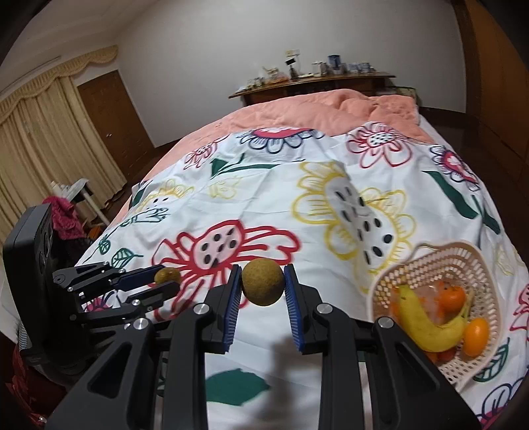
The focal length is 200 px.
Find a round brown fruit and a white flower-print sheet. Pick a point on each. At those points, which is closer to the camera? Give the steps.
Round brown fruit: pixel (263, 281), depth ≈ 10.9 cm
White flower-print sheet: pixel (344, 206), depth ≈ 26.7 cm
Depths: 10.9 < 26.7
Closer to the camera: round brown fruit
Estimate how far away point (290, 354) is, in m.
0.13
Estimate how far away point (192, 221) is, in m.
0.30
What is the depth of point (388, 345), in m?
0.05
